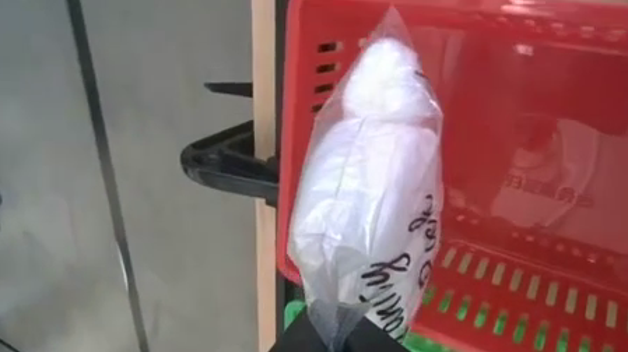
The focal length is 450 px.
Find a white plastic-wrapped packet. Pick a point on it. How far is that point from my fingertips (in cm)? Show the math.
Where the fingertips would meet: at (332, 320), depth ≈ 11.0 cm
White plastic-wrapped packet: at (364, 235), depth ≈ 10.4 cm
Forward = object depth - fingertip depth = 10.4 - 11.0 = -0.6 cm
Right of the fingertips ≈ 0.7 cm
Down from the fingertips ≈ -2.1 cm
Straight-line distance = sqrt(forward^2 + right^2 + down^2) = sqrt((-0.6)^2 + 0.7^2 + (-2.1)^2) = 2.3 cm
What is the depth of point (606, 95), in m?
0.152
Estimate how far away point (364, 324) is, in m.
0.092
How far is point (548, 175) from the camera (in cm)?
17.2
